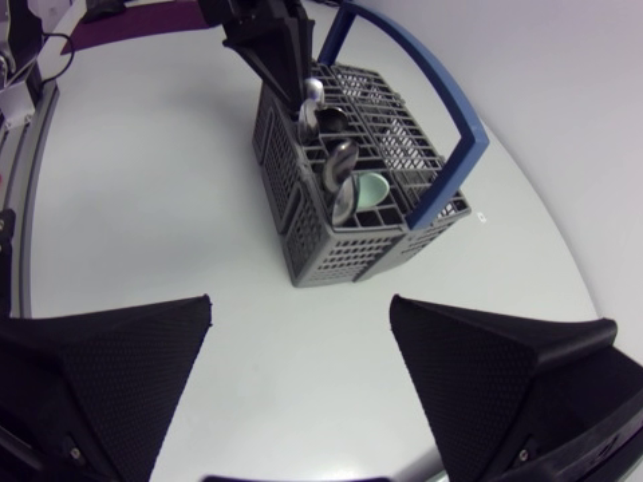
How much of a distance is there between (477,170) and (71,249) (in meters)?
0.634

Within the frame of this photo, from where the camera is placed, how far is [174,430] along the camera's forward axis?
0.202m

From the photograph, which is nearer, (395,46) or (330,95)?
(330,95)

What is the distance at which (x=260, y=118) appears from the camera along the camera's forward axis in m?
0.332

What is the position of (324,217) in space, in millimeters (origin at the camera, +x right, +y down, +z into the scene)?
(2, -16, 205)

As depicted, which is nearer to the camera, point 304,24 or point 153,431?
point 153,431

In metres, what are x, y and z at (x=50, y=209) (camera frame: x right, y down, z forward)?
(-0.313, -0.032, 0.247)

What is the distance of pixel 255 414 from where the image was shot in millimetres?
233

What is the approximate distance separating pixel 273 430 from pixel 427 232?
218mm

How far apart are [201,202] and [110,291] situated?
138mm

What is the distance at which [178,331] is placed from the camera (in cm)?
7.9

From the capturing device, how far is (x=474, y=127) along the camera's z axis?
0.510 feet

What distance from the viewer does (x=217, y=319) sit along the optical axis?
26.4 centimetres

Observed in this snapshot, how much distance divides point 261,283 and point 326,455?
0.181 metres

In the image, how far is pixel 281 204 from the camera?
0.968ft

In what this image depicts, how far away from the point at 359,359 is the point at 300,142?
20.9 centimetres

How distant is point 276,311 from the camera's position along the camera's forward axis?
28.5cm

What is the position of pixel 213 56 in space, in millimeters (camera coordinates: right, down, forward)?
(-194, -337, 459)

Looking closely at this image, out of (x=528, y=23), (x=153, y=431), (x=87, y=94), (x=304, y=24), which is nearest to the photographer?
(x=153, y=431)

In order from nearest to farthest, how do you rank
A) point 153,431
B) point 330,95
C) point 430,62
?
point 153,431, point 430,62, point 330,95

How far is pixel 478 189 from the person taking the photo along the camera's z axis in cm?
48.1

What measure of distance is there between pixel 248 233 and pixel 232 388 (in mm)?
159

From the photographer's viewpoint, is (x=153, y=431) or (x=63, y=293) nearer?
(x=153, y=431)
